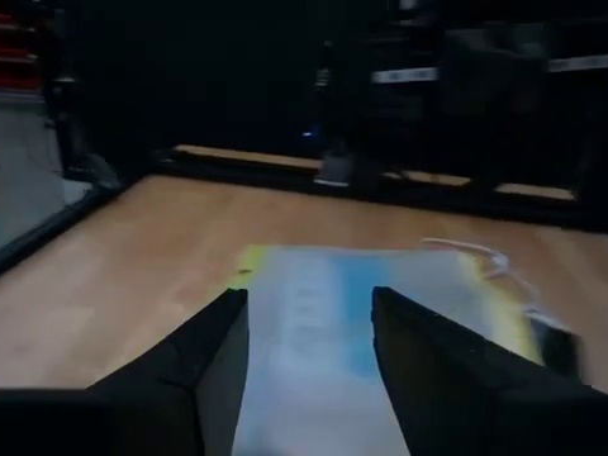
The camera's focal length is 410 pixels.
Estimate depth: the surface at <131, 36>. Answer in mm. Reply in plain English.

The depth of the surface at <131, 36> is 1256 millimetres.

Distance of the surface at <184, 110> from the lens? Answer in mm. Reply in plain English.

The surface at <184, 110> sits 1323 millimetres from the camera.

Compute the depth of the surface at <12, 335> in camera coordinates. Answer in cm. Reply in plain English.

The camera sees the surface at <12, 335> at a depth of 32.7 centimetres.

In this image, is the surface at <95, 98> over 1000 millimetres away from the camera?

yes

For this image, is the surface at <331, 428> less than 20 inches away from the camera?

yes

